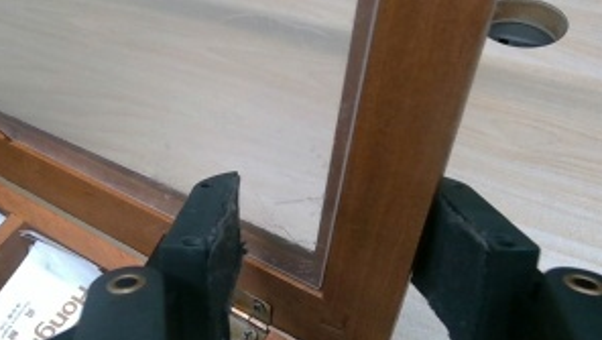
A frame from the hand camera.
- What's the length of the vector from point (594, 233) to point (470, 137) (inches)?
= 2.6
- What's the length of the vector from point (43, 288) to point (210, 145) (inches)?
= 3.6
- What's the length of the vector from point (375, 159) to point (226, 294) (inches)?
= 1.4
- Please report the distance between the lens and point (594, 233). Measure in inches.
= 7.2
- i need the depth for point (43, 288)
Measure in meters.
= 0.144
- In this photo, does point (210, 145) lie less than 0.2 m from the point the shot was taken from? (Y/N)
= Y.
